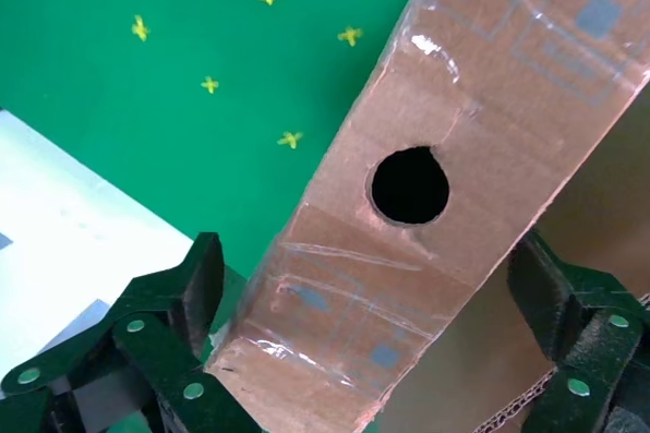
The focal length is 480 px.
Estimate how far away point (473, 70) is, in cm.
10.1
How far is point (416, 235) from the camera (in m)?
0.116
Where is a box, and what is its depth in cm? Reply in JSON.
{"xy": [537, 34], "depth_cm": 9.8}
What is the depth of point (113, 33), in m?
0.356
